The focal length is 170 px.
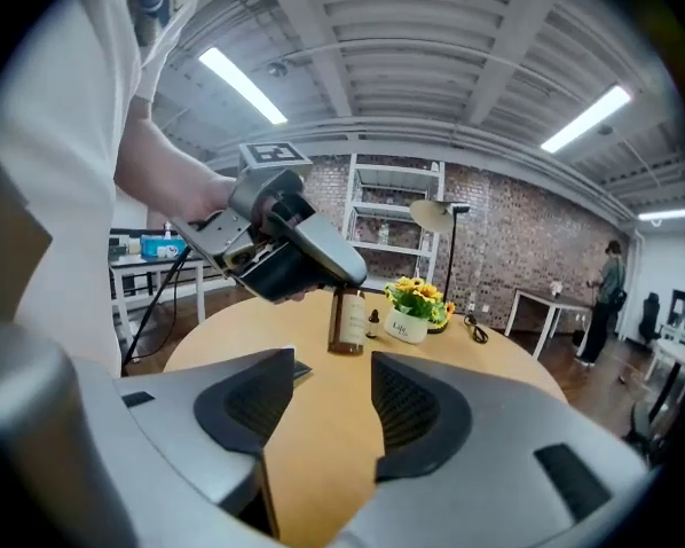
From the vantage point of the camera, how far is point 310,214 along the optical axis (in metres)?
0.148

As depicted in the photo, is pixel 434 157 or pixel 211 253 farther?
pixel 434 157

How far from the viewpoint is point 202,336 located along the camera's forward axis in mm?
342

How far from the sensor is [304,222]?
14.1 cm

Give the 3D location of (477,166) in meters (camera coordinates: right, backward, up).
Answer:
(1.981, -1.892, 1.529)

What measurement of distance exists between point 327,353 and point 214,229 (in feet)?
1.170

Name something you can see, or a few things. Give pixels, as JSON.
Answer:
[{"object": "bottle", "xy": [346, 316]}]

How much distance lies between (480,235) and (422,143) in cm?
157.2

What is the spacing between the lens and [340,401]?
255 millimetres

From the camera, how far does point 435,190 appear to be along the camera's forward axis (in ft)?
6.953

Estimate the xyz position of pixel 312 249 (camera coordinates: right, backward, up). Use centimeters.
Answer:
(-2.6, -14.6, 2.1)

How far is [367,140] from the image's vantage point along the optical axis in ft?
7.247

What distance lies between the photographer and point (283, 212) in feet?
0.453

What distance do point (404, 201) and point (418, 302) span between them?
2202mm

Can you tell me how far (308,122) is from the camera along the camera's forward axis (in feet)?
6.166

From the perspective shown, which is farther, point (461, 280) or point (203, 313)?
point (461, 280)

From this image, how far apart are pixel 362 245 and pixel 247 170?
1.735 meters

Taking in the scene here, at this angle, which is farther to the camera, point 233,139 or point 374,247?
point 233,139
